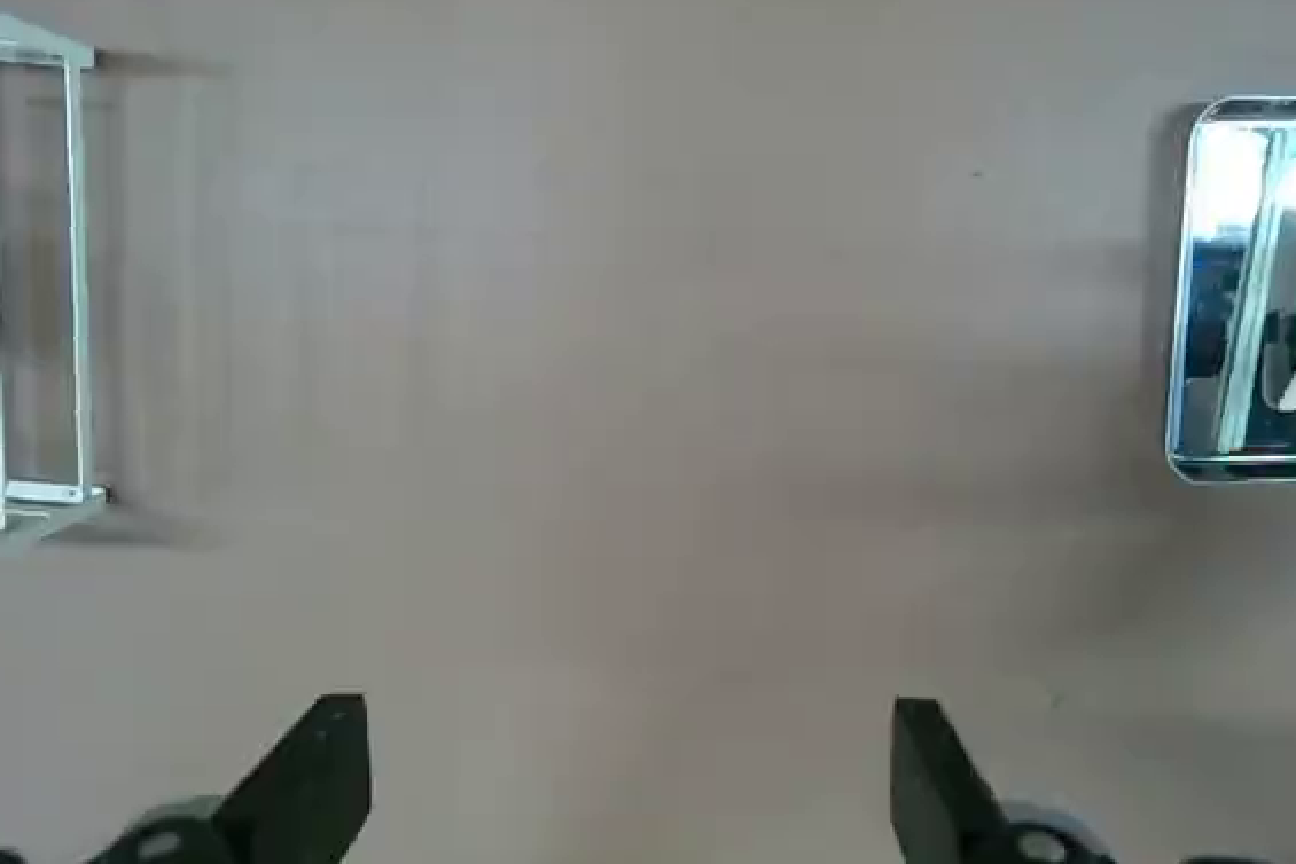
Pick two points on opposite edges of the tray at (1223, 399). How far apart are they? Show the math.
True span ≈ 26.7 cm
Edge pixels: (1287, 97), (1287, 482)
Span in pixels = 482 − 97 = 385 px
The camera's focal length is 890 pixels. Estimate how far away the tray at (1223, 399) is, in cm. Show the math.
Depth = focal length × true span / span in pixels = 890 × 26.7 / 385 = 61.7 cm
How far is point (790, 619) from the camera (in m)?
0.66
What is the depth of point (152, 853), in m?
0.09
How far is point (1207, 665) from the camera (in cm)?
67.4
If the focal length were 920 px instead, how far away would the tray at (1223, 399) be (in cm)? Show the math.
Depth = focal length × true span / span in pixels = 920 × 26.7 / 385 = 63.8 cm
